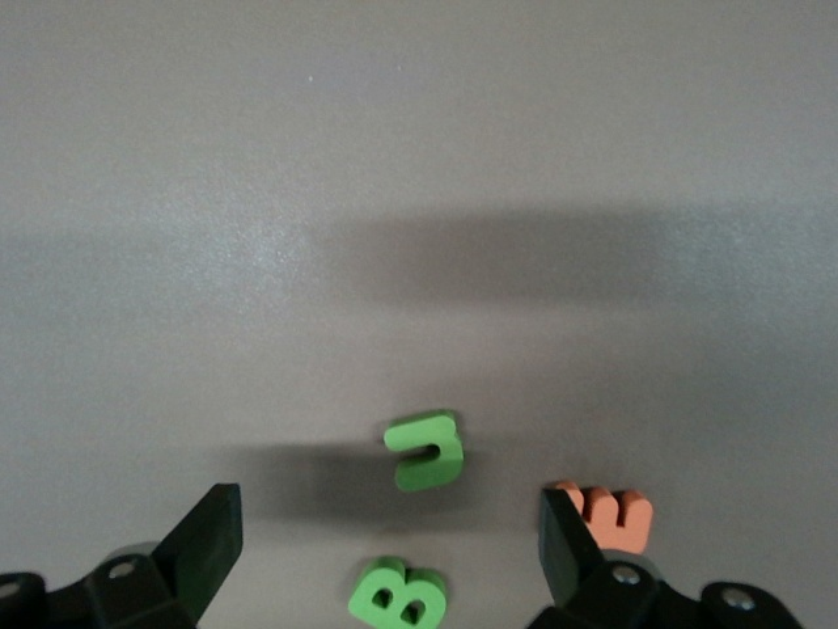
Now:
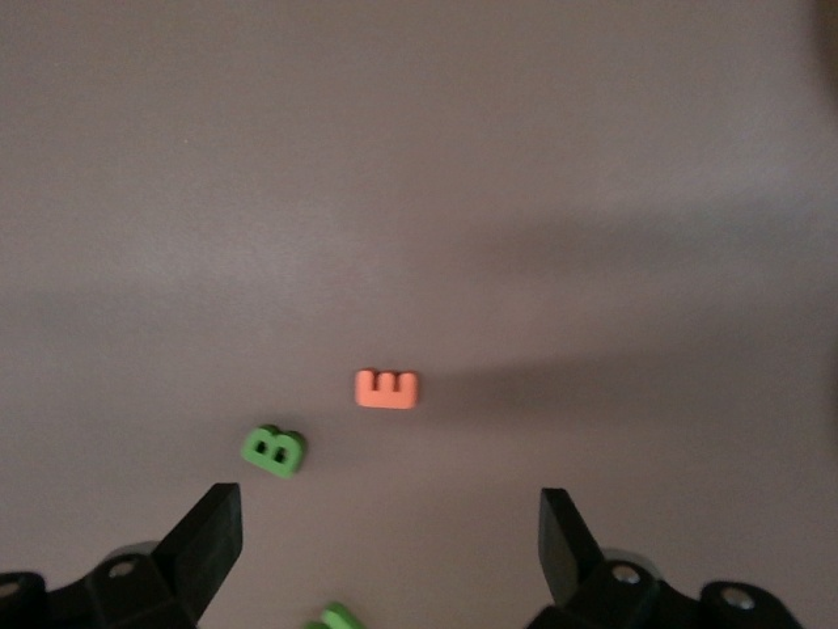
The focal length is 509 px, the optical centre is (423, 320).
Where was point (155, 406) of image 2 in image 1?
hidden
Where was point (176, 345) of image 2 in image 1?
[267, 427]
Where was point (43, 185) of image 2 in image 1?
[56, 141]
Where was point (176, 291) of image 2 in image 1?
[276, 339]
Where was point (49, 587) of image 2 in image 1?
on the gripper
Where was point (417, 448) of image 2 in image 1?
hidden
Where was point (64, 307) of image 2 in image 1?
[78, 352]
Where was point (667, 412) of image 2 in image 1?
out of view
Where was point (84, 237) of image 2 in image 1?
[122, 237]
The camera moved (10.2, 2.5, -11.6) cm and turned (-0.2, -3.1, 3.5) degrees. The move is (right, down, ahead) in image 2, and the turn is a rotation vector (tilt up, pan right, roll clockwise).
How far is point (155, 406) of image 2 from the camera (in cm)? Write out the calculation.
In image 1: hidden, so can't triangulate
Depth by eye ≈ 29.9 cm
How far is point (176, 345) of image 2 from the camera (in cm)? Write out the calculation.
In image 1: (267, 427)
Lens distortion: small
Corrected for the turn = (267, 427) rotated by (0.2, 3.1, -3.5) degrees = (303, 432)
Disparity in x = 303 - 176 = 127 px
Pixels from centre = 303 - 423 = -120 px
Depth = (focal length * move right - pixels from centre * move ahead) / disparity = (509 * 10.2 - (-120) * (-11.6)) / 127 = (5191.8 - 1392) / 127 = 3799.8 / 127 = 29.9 cm
